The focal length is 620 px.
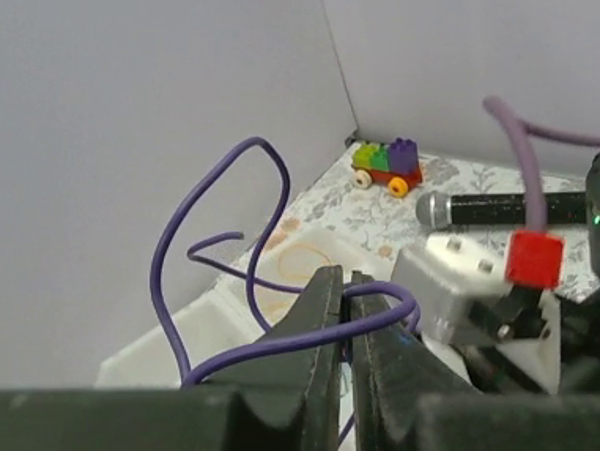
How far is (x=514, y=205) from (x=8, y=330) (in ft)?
1.936

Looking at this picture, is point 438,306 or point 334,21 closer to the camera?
point 438,306

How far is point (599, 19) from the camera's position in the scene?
2.307ft

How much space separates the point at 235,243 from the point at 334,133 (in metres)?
0.261

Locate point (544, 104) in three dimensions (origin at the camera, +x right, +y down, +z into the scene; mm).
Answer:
(335, -165, 818)

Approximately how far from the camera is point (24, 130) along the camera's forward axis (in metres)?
0.638

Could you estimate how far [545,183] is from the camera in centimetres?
82.1

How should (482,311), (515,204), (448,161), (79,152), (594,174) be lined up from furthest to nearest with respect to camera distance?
(448,161)
(515,204)
(79,152)
(594,174)
(482,311)

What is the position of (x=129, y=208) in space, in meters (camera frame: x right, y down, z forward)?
(-0.201, -0.020, 0.755)

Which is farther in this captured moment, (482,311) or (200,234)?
(200,234)

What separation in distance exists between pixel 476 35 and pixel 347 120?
28.6 cm

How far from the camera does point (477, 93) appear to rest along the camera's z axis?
0.872 m

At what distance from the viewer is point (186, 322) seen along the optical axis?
705mm

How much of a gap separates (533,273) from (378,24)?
760 mm

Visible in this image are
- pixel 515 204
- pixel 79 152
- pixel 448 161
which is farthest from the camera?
pixel 448 161

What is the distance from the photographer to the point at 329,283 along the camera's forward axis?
0.432ft

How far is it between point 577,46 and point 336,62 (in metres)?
0.381

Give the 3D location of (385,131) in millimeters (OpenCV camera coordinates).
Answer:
(144, -158, 1029)

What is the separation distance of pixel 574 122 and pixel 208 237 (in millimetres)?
522

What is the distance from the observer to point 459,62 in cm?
85.8

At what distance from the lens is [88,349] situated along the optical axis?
2.464 feet

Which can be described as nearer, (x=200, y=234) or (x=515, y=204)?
(x=515, y=204)

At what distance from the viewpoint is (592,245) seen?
26.6 centimetres
